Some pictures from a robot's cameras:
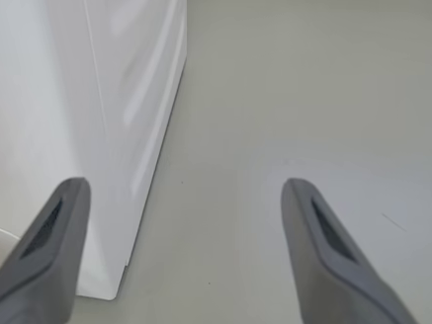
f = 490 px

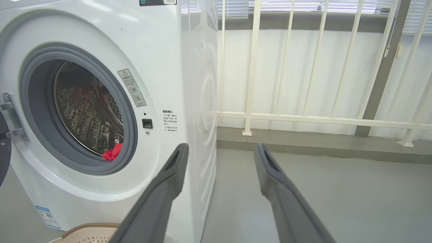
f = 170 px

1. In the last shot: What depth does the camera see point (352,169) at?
The camera is 900mm from point (352,169).
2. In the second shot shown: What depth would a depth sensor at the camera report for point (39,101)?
418mm or so.
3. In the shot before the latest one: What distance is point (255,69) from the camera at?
It's about 695mm away.
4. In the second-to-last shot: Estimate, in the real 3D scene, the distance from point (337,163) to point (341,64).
My estimate is 195mm.
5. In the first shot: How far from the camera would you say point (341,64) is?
Roughly 710mm.
